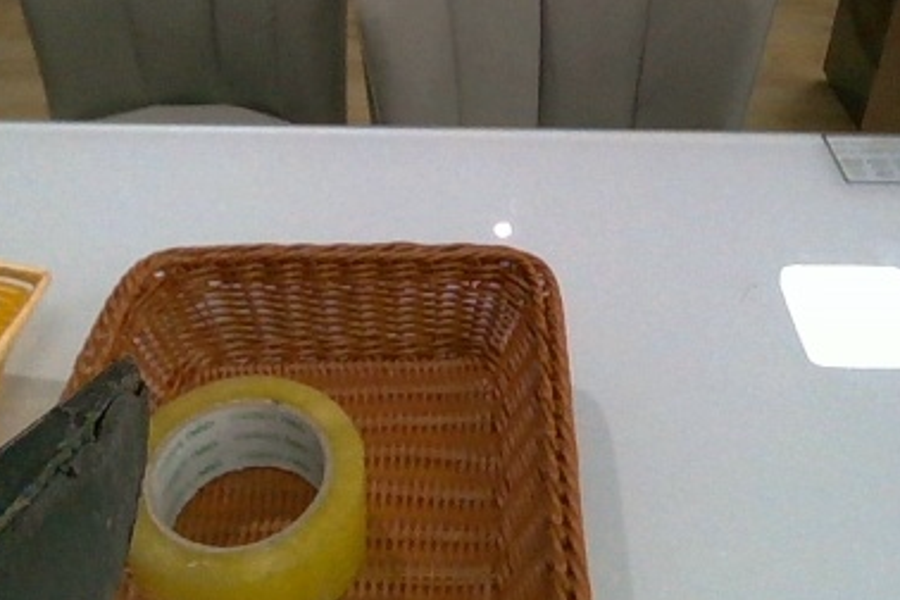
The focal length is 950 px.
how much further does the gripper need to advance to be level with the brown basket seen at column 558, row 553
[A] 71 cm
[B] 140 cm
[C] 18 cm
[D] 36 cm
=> [C]
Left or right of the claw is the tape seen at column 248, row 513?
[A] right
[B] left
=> [B]
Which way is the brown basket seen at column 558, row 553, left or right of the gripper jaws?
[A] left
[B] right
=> [B]
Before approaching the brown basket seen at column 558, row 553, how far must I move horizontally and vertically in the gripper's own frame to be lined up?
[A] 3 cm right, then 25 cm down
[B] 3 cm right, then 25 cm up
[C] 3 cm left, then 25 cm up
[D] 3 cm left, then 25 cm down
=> [A]
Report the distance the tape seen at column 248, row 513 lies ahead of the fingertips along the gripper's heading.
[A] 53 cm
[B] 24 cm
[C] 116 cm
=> [B]
